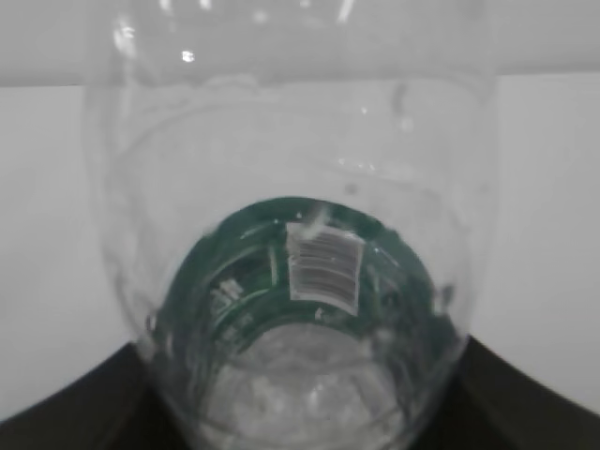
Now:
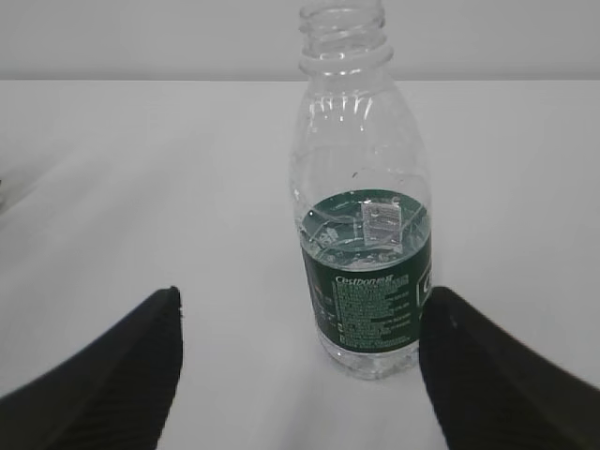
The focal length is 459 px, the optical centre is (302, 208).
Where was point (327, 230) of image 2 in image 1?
moved
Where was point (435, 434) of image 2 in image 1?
out of view
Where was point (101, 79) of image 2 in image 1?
out of view
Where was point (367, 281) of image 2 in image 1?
out of view
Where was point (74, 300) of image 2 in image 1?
out of view
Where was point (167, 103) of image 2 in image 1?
[1, 116]
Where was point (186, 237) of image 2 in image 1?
out of view
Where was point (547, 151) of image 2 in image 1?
[512, 170]
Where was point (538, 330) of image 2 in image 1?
out of view
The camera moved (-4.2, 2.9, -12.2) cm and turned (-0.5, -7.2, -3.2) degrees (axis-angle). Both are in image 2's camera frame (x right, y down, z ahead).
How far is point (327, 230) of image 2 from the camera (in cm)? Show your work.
Same point in image 1: it moved, so can't triangulate
Depth ≈ 18.7 cm
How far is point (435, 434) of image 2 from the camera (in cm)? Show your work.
Same point in image 1: out of view, so can't triangulate
Depth ≈ 21.0 cm
